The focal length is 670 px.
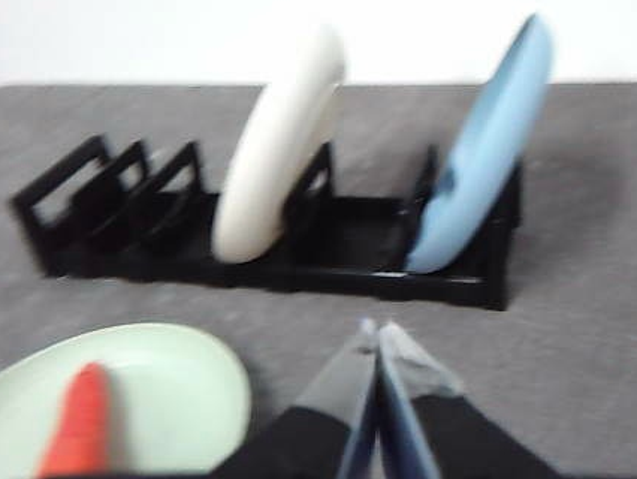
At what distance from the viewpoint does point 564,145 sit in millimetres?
639

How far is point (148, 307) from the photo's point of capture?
55.2cm

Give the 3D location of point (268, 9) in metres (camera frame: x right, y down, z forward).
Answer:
(-0.063, -0.291, 0.852)

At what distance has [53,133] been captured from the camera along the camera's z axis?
0.877 metres

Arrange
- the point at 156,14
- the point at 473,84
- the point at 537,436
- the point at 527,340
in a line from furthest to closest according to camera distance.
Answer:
the point at 156,14
the point at 473,84
the point at 527,340
the point at 537,436

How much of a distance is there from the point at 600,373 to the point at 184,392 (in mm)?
267

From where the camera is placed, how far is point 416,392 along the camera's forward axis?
101 millimetres

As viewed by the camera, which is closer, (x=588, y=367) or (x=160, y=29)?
(x=588, y=367)

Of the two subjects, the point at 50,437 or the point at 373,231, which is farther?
the point at 373,231

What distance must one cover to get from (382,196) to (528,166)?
0.466ft

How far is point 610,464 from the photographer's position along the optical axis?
0.358 metres

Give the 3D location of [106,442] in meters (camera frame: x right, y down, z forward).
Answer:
(-0.128, 0.124, 0.433)

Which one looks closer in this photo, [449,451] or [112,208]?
[449,451]

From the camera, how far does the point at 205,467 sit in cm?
40.9

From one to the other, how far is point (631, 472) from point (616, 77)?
52.8 centimetres

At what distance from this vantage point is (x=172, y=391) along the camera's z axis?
1.524 feet

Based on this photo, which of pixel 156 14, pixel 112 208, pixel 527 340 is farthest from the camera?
pixel 156 14

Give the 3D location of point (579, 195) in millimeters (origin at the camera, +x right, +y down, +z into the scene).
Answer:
(227, -38, 569)

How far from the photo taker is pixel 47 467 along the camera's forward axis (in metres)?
0.388

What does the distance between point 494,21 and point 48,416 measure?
23.71 inches

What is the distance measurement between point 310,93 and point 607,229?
266mm

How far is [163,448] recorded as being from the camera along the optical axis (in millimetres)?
430

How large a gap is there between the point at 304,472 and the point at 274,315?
0.437 metres
